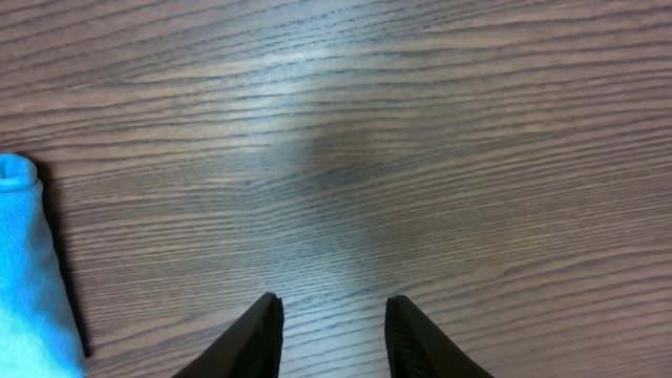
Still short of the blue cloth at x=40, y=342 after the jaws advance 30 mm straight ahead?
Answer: yes
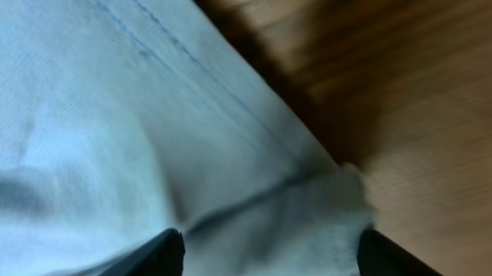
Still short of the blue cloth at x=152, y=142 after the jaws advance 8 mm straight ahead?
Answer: yes
